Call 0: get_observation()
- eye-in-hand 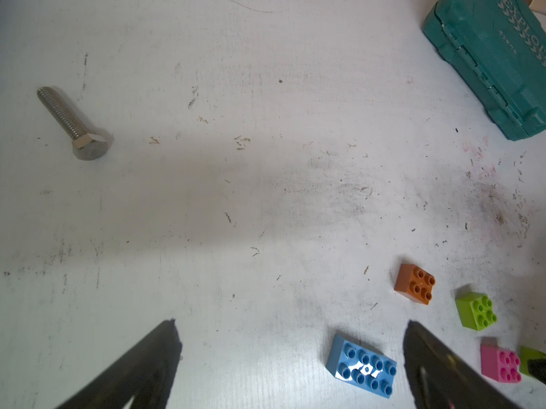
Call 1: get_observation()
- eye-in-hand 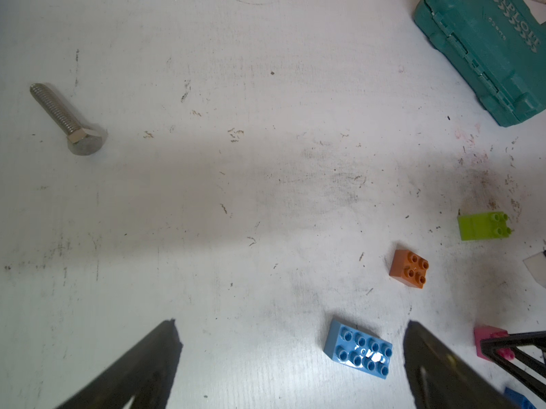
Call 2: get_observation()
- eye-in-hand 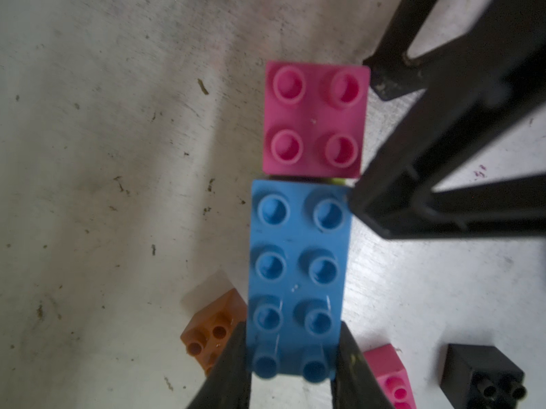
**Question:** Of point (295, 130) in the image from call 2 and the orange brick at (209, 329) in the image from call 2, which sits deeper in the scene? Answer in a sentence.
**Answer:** The orange brick at (209, 329) in the image from call 2 is more distant.

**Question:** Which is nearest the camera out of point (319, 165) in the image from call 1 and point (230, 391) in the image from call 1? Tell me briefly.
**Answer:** Looks like point (230, 391) in the image from call 1.

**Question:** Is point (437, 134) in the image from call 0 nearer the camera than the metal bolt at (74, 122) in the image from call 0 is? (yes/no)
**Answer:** no

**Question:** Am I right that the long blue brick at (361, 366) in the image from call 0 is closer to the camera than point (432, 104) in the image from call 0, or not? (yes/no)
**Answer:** yes

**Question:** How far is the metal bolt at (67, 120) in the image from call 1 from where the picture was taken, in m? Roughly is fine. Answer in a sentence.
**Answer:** The camera is 0.21 m from the metal bolt at (67, 120) in the image from call 1.

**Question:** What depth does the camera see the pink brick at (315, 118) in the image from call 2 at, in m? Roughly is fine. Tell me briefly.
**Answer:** Depth: 0.07 m.

